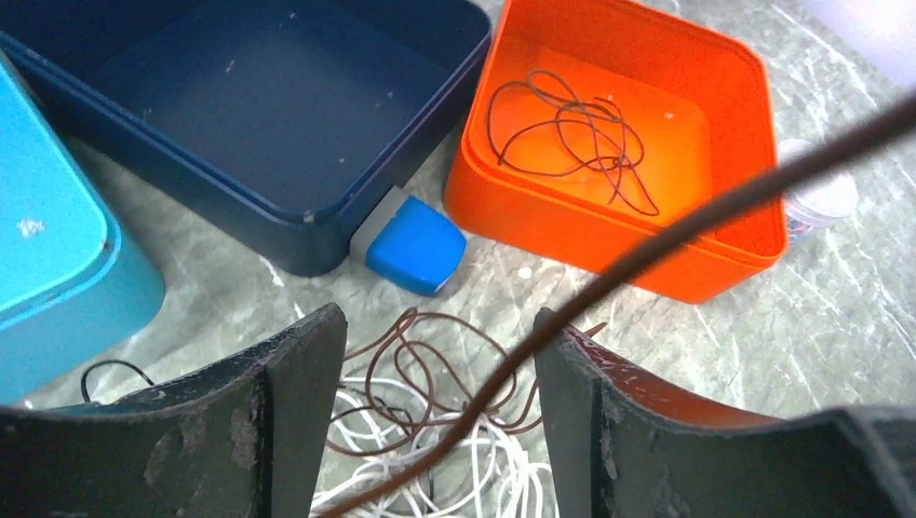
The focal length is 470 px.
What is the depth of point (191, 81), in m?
0.277
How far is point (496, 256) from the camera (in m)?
0.272
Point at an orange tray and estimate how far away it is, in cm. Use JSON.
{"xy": [634, 56], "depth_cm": 35.1}
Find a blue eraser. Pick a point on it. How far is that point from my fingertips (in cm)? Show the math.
Where the fingertips would meet: pixel (437, 316), depth ≈ 14.9 cm
Blue eraser: pixel (408, 243), depth ≈ 24.0 cm
Ahead = object depth − fingertip depth = 24.0 − 14.9 = 9.1 cm
Right of the fingertips ≈ -1.8 cm
Down from the fingertips ≈ -2.7 cm
Total distance = √(ahead² + right² + down²) = √(9.1² + (-1.8)² + (-2.7)²) = 9.7 cm
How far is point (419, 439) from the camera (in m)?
0.218
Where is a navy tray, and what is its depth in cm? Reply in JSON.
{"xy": [274, 105], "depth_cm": 28.3}
